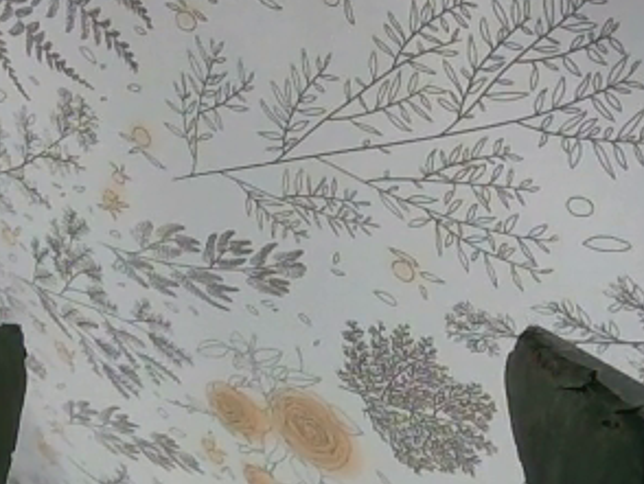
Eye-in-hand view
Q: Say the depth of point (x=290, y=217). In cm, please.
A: Depth: 27.5 centimeters.
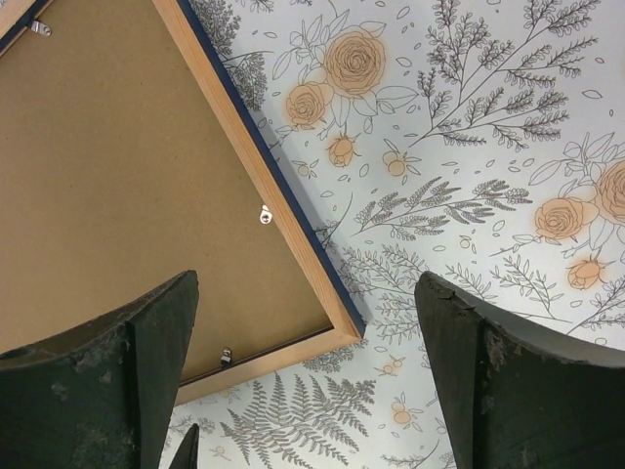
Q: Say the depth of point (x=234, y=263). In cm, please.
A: Depth: 30.4 centimeters.
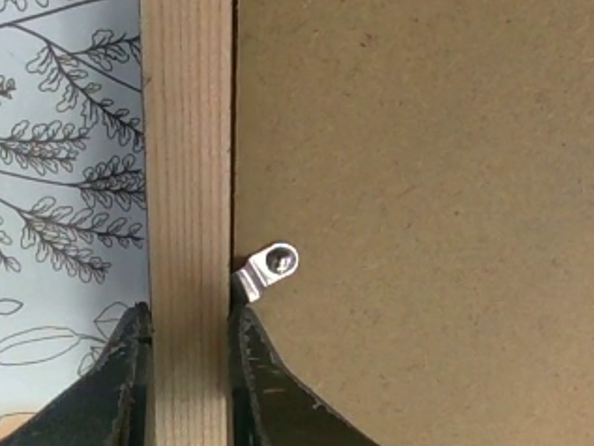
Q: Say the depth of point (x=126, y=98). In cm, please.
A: Depth: 13.7 centimeters.
